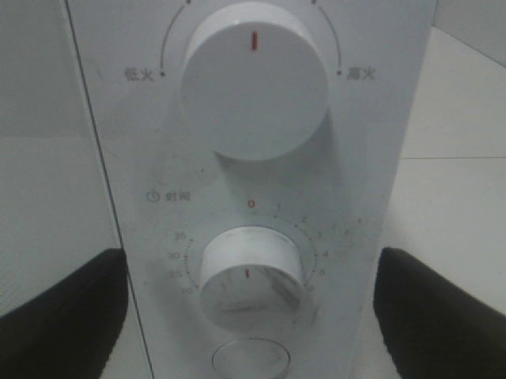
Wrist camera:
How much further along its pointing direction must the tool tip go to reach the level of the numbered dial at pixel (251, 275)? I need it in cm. 0.7 cm
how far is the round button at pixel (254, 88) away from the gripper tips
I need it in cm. 5.8 cm
